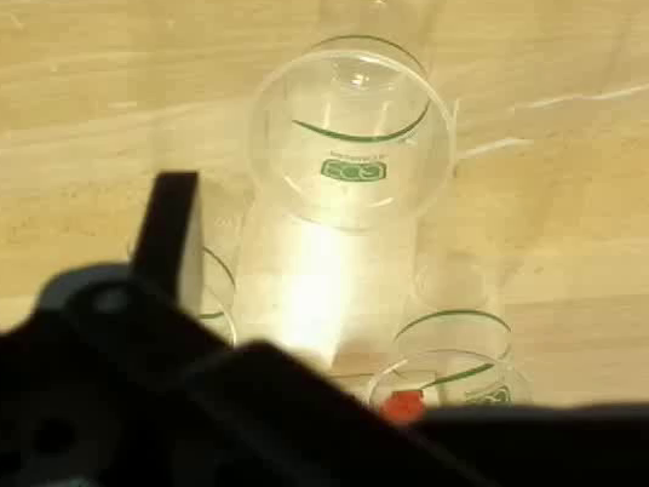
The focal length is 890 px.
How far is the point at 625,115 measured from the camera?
0.470 m

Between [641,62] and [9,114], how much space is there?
36.4cm

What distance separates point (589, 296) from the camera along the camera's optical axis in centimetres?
54.5

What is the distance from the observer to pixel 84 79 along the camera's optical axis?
0.511m

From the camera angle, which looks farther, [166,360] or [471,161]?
[471,161]

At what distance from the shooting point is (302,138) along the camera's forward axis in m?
0.510

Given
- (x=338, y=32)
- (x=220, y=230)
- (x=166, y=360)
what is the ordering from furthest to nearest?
(x=220, y=230), (x=338, y=32), (x=166, y=360)

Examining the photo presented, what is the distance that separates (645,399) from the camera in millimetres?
587

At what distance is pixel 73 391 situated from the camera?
0.112 metres

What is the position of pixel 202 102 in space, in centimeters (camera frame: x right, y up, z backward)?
(-7.0, 8.2, -50.6)

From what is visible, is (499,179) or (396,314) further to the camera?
(396,314)

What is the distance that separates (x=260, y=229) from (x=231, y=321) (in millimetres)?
82

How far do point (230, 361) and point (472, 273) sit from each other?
1.525ft

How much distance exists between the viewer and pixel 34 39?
1.639 feet

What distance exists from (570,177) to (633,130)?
0.043 m

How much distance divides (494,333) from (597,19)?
21.7 cm

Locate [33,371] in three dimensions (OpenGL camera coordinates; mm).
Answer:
(-36, -16, -110)

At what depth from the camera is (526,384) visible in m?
0.603

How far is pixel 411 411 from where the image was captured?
62.3 cm

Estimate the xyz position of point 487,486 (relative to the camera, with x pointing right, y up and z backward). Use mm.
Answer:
(14, -20, -76)

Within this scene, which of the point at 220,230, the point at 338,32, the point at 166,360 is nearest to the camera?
the point at 166,360

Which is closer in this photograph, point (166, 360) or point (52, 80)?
point (166, 360)

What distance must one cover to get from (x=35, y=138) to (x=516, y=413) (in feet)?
1.615
